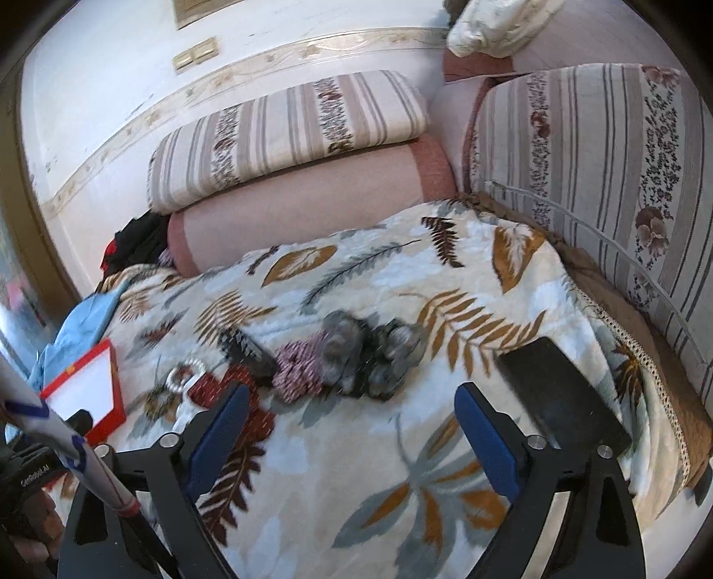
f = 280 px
> what depth is the checked scrunchie located at (299, 365) at
About 27.8 centimetres
> what depth is the spot at pixel (442, 129) at
About 61.3 centimetres
> what depth is the grey scrunchie located at (369, 352) at
About 24.8 centimetres
> what depth is the black phone located at (561, 397) at
About 18.5 centimetres
> what depth is the spot at pixel (446, 429) at
About 20.7 centimetres
> what depth is the spot at pixel (308, 243) at
About 61.2 centimetres
> Depth to the spot at pixel (283, 303), please.
About 42.1 centimetres
> Please report the distance between the lens and the spot at pixel (274, 339).
About 36.1 centimetres
